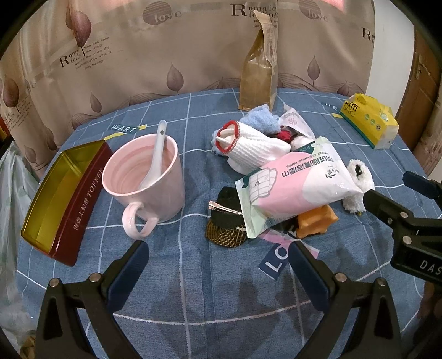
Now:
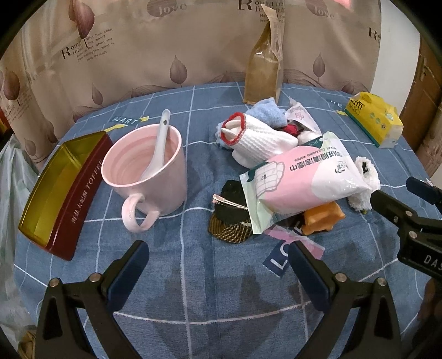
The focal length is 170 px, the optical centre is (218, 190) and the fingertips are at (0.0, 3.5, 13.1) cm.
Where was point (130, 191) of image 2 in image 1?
[130, 199]
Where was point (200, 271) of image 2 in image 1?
[198, 274]
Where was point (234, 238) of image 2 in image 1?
[230, 242]
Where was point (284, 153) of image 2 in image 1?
[277, 159]
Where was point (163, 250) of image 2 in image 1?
[162, 255]
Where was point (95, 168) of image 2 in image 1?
[96, 176]
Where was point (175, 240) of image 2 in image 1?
[174, 246]
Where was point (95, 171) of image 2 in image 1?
[96, 179]
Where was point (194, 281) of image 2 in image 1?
[192, 284]
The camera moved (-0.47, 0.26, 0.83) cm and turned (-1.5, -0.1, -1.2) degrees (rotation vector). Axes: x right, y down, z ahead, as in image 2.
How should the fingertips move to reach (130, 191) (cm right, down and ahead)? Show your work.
Match in image 1: (130, 199)
Lens distortion: too large to triangulate
Depth by eye ≈ 14.0 cm
Right of the camera ≈ -7.9 cm
Down from the camera ≈ 0.1 cm
From the fingertips = (right, down, depth) - fingertips = (-7.9, 0.1, 14.0) - (0.0, 3.5, 13.1) = (-7.9, -3.4, 0.9) cm
If I closed now, would that point be between the fingertips? no
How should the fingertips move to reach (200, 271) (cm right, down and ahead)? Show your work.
Match in image 1: (198, 274)
Lens distortion: small
Corrected for the turn = (198, 274) rotated by (1.5, 0.1, 1.2) degrees = (197, 268)
Shift in x = 197 - 200 = -3 px, too small to triangulate
Depth by eye ≈ 14.8 cm
Right of the camera ≈ -1.7 cm
Down from the camera ≈ 7.8 cm
From the fingertips = (right, down, depth) - fingertips = (-1.7, 7.8, 14.8) - (0.0, 3.5, 13.1) = (-1.7, 4.3, 1.7) cm
If I closed now, would that point be between the fingertips? no
